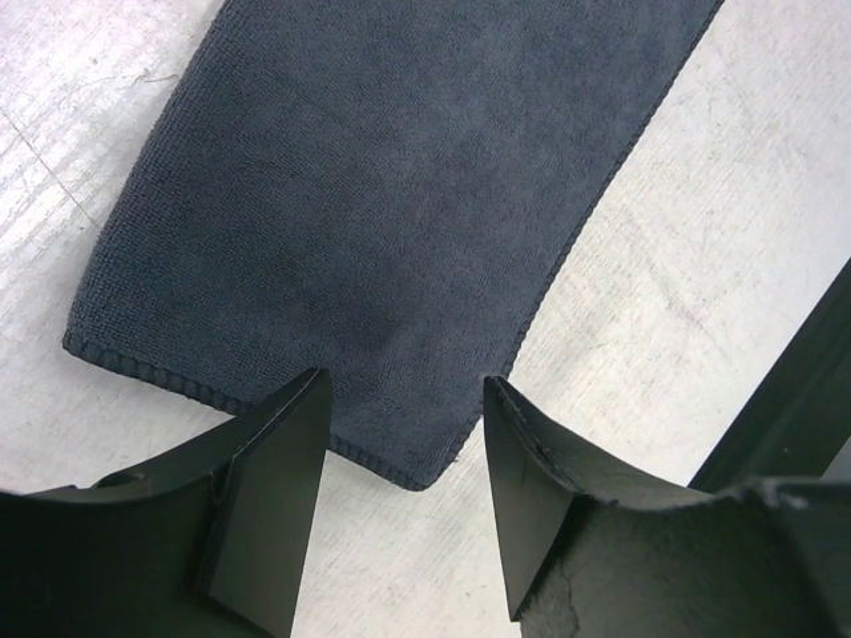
- tool tip to the navy towel seen at 367,180 along axis: 0.06 m
- required lateral move for the navy towel seen at 367,180: left
